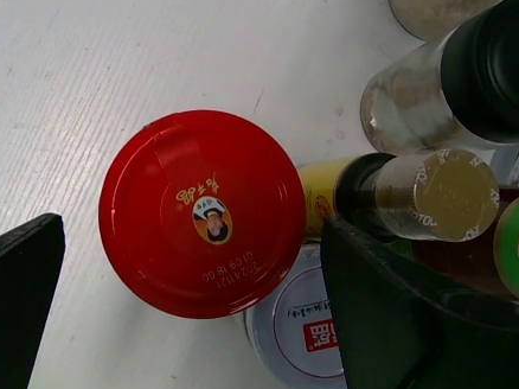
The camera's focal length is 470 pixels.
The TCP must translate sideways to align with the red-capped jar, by 5mm to the right.
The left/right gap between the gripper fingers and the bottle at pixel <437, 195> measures 74mm to the right.
